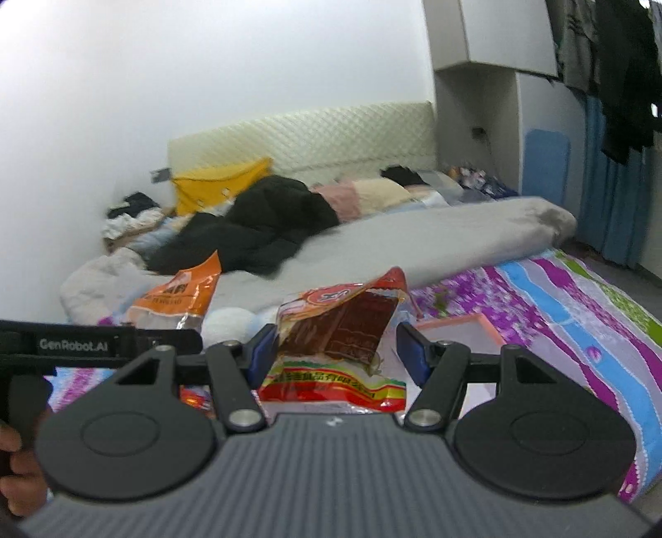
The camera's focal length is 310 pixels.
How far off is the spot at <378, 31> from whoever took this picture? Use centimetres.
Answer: 166.9cm
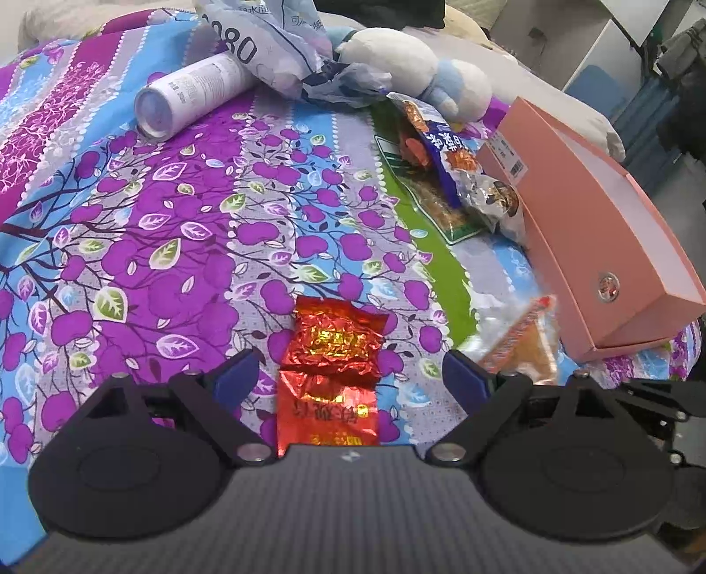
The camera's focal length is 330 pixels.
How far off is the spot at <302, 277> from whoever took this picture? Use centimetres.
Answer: 20.6cm
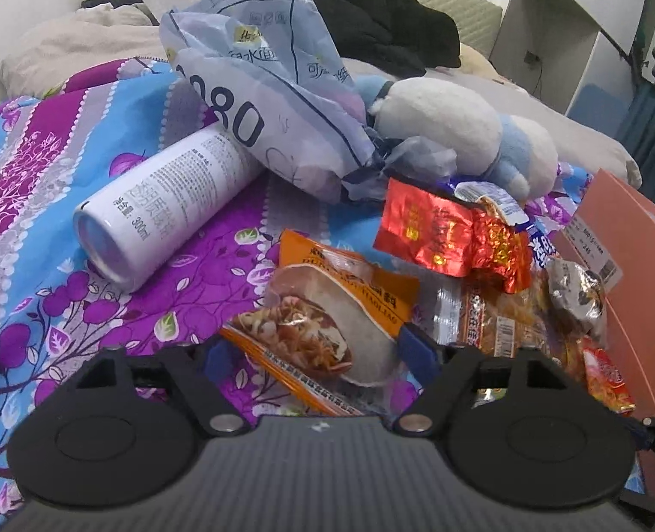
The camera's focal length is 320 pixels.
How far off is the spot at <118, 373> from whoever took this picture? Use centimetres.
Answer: 7.2cm
